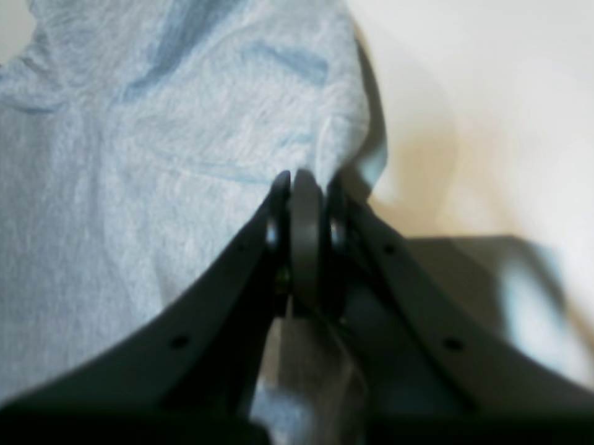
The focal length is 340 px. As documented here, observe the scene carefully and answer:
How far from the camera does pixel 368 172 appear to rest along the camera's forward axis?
10.7 cm

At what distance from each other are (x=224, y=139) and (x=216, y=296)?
82mm

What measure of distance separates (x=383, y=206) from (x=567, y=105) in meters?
0.055

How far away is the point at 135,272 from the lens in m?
0.155

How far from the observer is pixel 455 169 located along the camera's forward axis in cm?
9.7

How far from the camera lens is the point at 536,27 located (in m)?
0.087

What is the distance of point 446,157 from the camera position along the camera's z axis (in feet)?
0.322

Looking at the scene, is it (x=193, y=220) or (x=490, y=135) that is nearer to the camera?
(x=490, y=135)

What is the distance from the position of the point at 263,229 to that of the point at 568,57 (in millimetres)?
91

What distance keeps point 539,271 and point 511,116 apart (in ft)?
0.141

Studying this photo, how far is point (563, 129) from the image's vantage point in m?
0.084

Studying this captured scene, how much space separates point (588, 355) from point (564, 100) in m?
0.066

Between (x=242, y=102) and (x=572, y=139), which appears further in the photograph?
(x=242, y=102)

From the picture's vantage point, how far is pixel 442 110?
0.099 metres

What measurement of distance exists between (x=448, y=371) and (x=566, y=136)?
0.073 meters

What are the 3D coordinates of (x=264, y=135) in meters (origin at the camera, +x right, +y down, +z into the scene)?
(-0.012, -0.032, 0.126)

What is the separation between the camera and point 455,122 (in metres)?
0.097

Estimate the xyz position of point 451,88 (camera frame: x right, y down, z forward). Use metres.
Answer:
(0.046, -0.040, 0.097)

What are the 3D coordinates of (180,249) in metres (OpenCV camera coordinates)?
(-0.048, 0.011, 0.144)

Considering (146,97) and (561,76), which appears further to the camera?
(146,97)

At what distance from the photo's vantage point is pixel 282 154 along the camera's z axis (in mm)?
122
